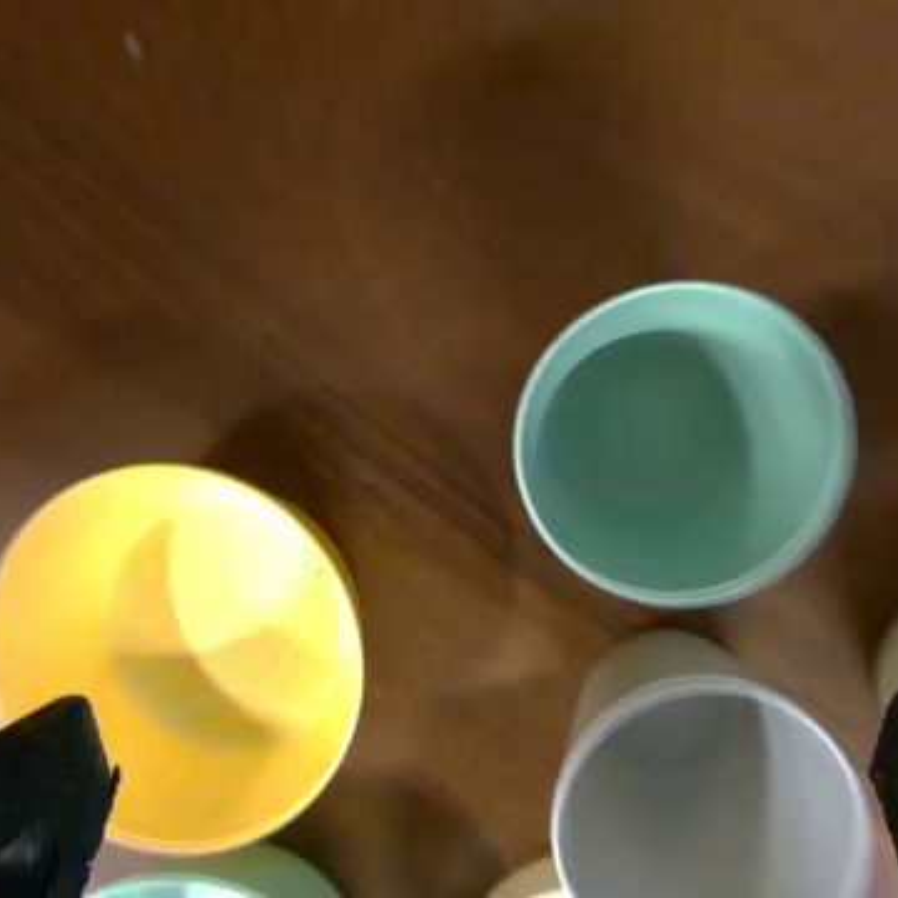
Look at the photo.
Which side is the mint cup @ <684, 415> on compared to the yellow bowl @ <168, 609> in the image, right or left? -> right
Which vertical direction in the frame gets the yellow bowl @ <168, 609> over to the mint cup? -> up
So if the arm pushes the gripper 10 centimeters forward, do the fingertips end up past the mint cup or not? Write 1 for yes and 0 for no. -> 0
